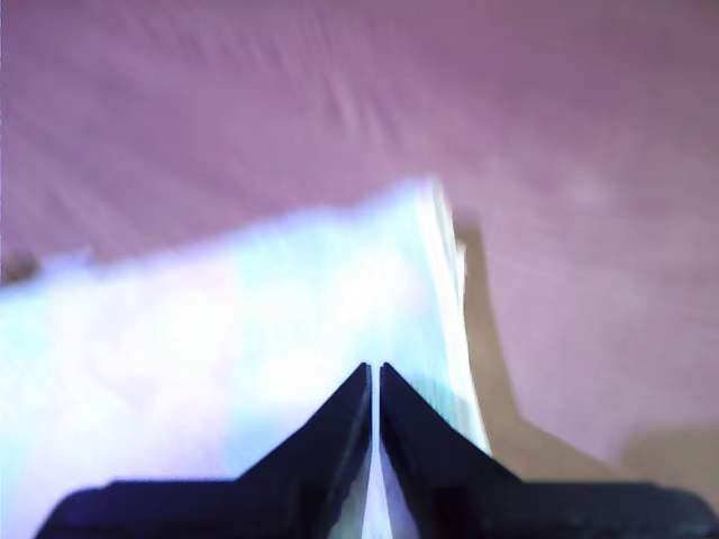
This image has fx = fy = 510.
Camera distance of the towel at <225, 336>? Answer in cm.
The camera is 20.2 cm from the towel at <225, 336>.
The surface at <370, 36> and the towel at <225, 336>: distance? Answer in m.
Just about 0.174 m.
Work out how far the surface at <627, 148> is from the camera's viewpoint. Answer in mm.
I'd say 196 mm.
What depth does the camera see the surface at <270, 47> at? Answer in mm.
I'd estimate 287 mm.
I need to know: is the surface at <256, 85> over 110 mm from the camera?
Yes
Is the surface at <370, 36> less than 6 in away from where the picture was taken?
No
